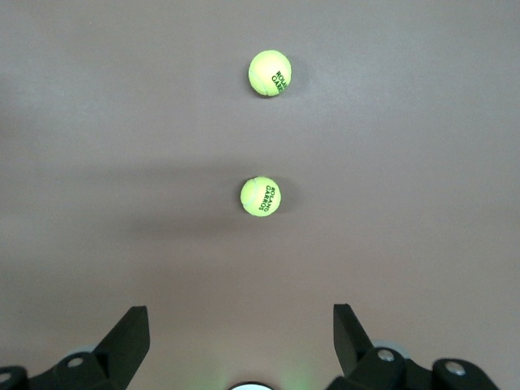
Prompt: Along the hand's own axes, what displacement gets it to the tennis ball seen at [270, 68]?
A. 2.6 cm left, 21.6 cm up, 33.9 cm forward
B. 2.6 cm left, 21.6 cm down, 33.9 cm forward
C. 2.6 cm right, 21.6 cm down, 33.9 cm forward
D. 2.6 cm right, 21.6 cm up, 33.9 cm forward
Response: D

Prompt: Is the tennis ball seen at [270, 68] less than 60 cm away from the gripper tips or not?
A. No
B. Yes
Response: B

